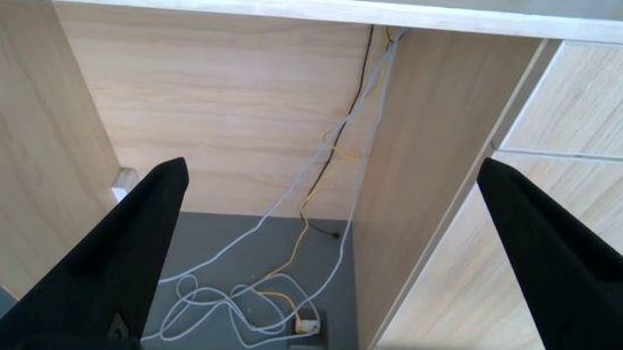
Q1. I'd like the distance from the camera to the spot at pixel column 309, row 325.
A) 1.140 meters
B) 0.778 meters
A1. A) 1.140 meters

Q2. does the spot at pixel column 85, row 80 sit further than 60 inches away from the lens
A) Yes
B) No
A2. B) No

